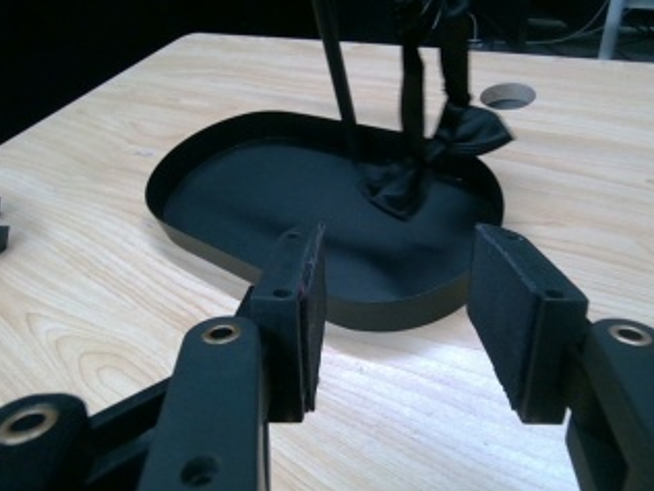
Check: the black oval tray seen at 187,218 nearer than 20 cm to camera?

No

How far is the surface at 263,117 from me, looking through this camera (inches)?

Around 16.6 in

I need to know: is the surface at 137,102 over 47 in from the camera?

No

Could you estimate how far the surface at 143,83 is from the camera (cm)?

Around 62.1 cm

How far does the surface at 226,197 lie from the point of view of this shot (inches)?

Around 15.3 in

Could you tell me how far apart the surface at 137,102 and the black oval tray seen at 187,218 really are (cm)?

Around 28.1 cm

